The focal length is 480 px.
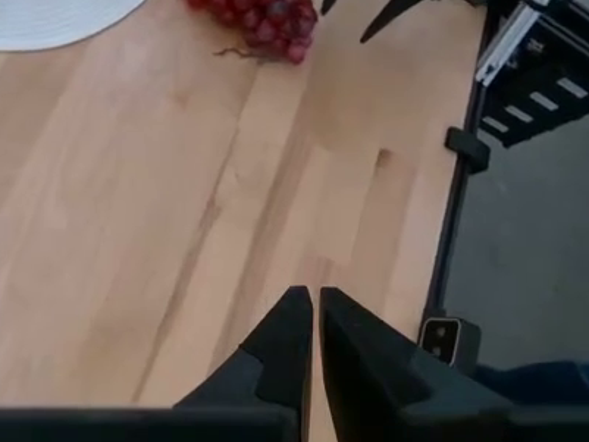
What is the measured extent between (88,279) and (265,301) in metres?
0.14

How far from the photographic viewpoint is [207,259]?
0.39 m

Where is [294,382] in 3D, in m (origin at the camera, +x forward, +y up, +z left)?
(0.063, -0.021, 0.000)

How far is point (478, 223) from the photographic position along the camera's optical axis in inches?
62.99

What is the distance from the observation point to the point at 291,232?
1.394 ft

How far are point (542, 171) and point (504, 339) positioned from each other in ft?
2.14

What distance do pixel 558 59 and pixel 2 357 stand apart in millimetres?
701

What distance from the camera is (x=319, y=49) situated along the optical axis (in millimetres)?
479

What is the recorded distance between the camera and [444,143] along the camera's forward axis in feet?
1.71

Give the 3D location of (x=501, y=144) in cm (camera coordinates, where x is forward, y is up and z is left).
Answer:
(79.9, 12.5, -33.9)

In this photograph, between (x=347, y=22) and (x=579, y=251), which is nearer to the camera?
(x=347, y=22)

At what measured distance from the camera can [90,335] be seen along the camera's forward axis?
0.34m

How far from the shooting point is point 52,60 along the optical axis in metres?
0.37

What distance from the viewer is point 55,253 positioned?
34.3cm

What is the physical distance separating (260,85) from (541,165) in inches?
64.32

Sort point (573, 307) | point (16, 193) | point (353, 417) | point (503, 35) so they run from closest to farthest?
1. point (353, 417)
2. point (16, 193)
3. point (503, 35)
4. point (573, 307)

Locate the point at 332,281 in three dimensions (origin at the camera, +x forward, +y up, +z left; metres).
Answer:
(0.432, -0.054, -0.034)

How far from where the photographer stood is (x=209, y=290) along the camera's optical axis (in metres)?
0.38

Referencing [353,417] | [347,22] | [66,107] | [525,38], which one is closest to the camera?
[353,417]

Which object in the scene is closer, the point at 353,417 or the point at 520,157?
the point at 353,417

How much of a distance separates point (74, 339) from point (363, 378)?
1.059ft

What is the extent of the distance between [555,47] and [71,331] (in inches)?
25.53

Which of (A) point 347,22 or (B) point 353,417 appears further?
(A) point 347,22
